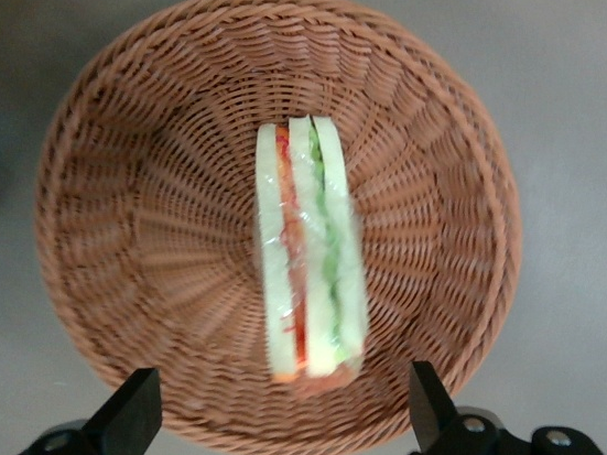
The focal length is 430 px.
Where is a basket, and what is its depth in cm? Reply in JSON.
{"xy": [144, 191], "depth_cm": 29.0}
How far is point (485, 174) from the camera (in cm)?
23.7
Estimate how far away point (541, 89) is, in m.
0.281
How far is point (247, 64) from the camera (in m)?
0.262
